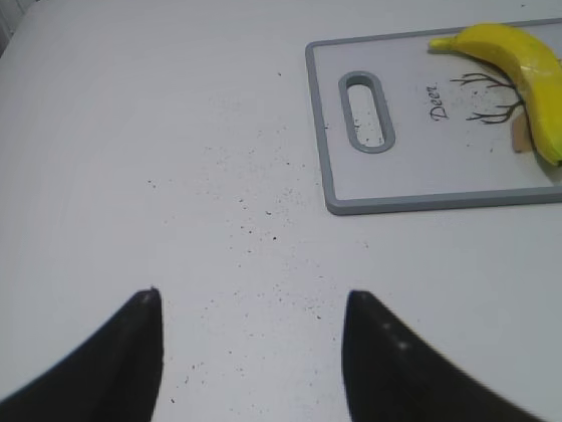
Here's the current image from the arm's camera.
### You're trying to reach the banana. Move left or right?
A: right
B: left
A

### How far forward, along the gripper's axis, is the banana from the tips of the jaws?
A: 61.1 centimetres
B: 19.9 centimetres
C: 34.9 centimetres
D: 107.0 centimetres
C

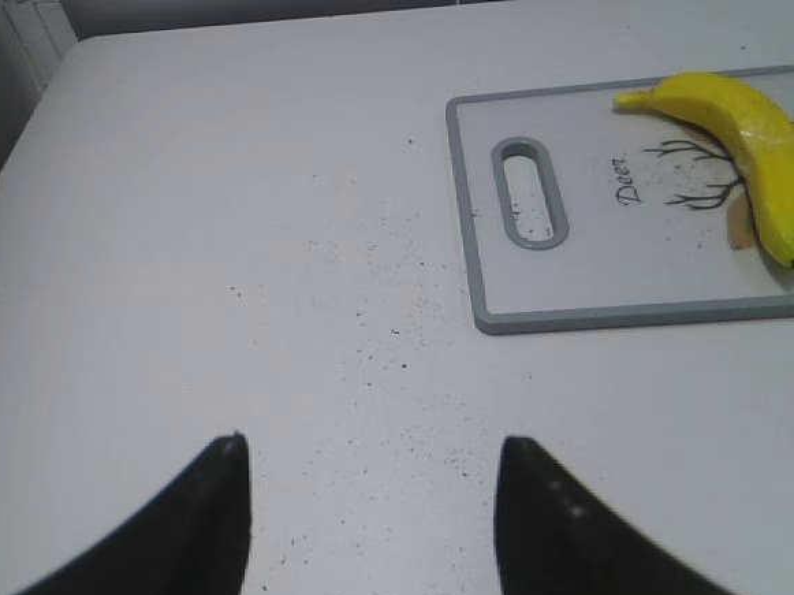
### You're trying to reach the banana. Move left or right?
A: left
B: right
B

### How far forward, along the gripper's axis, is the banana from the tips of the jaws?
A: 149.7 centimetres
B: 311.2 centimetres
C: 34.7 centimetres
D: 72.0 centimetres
C

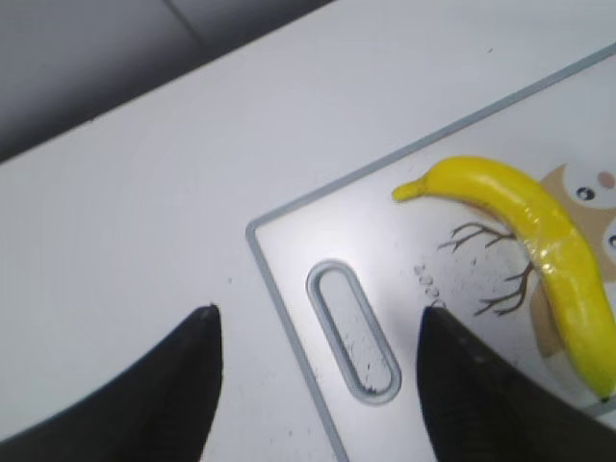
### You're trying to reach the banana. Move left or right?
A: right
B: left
A

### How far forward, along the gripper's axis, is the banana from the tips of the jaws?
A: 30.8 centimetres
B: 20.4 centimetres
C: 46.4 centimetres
B

